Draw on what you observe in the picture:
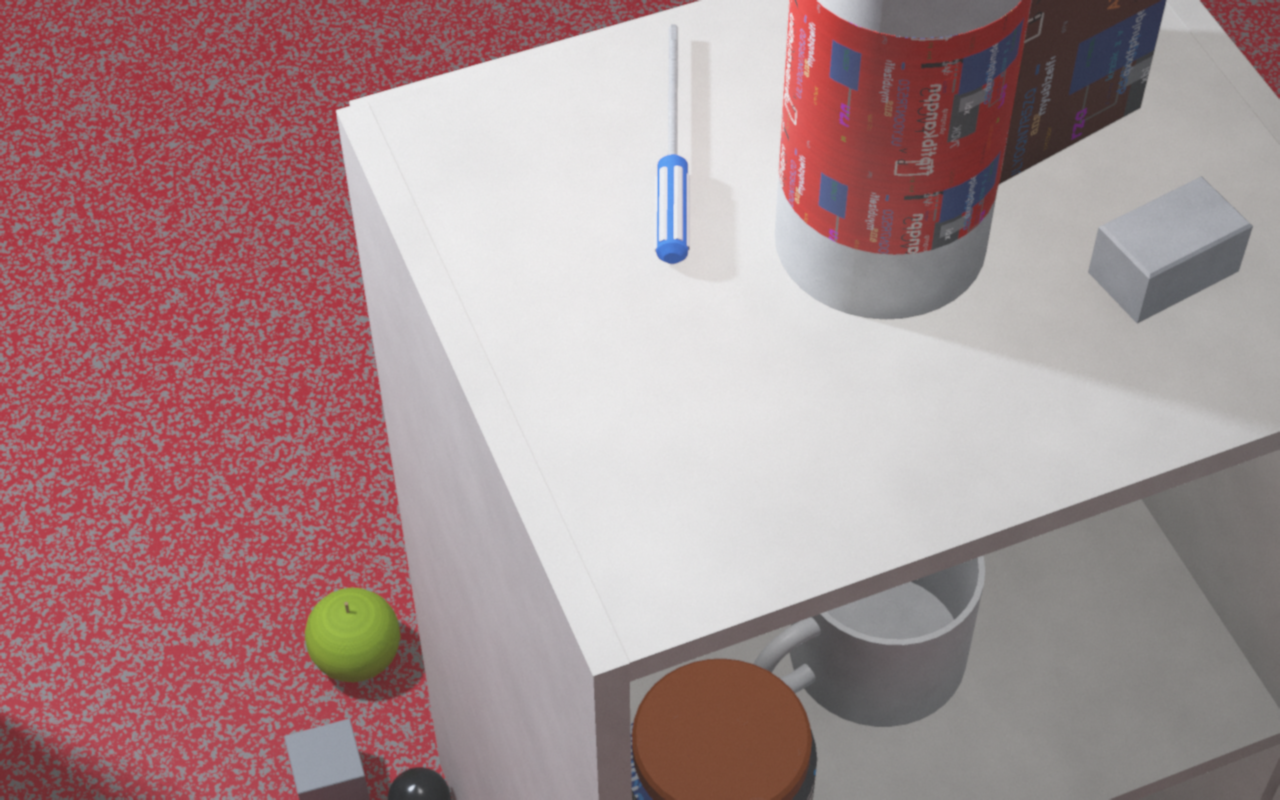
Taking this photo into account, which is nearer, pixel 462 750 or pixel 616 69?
pixel 616 69

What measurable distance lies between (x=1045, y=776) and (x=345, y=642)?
0.52 metres

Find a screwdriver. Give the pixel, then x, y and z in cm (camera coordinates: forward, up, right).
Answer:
(672, 178), at (94.1, 9.2, 1.4)

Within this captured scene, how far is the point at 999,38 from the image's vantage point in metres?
0.80

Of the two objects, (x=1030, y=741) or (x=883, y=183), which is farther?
(x=1030, y=741)

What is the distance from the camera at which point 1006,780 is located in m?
1.11

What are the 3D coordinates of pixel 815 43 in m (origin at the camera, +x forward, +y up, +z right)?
(0.816, 0.128, 0.063)

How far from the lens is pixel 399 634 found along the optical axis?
58.44 inches

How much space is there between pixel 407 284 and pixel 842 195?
195mm

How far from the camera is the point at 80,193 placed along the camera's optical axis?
1.76 meters

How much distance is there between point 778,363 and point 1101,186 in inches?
6.63

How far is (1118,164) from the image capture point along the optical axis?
3.160 feet

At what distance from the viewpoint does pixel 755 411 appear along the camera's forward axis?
88.5 centimetres

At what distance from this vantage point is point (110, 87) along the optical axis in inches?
72.10

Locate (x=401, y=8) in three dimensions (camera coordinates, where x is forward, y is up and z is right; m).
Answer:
(1.885, 0.326, -0.198)

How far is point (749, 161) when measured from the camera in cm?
96.5

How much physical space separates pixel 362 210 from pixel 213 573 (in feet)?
1.99

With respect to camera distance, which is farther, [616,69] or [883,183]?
[616,69]
